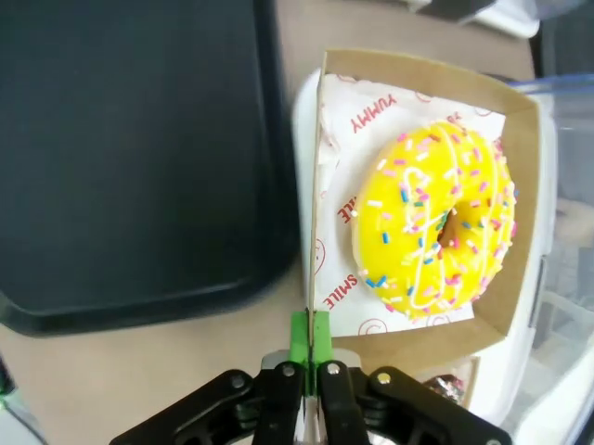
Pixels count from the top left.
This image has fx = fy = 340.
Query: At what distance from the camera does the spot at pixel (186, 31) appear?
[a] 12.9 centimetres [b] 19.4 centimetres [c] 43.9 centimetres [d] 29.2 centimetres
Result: b
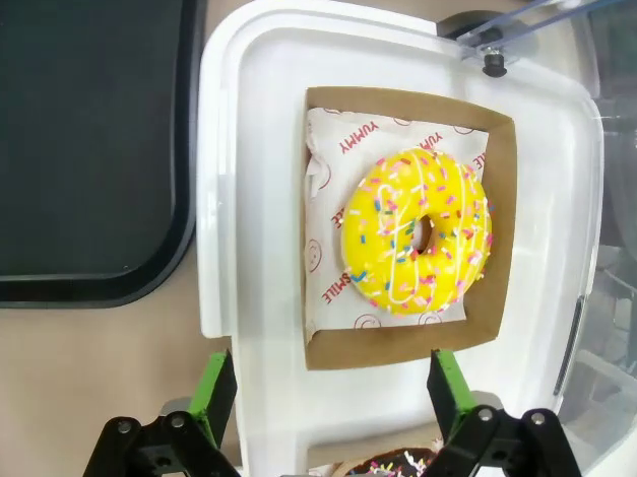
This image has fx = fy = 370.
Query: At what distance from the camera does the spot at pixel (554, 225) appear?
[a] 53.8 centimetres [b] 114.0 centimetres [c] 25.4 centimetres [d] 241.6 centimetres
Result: c
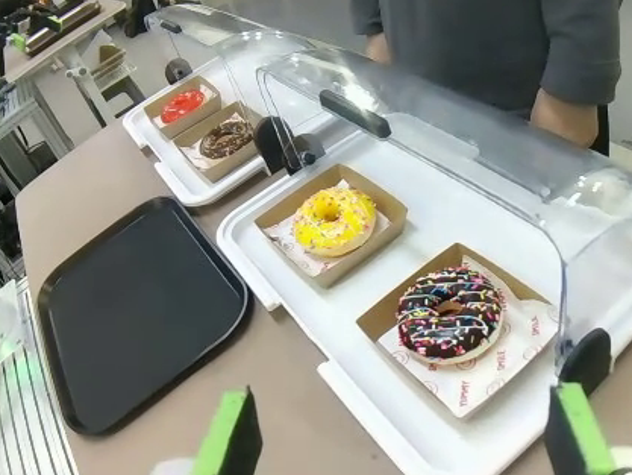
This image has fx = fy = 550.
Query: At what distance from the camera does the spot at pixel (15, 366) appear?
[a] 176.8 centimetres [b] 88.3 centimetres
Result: b
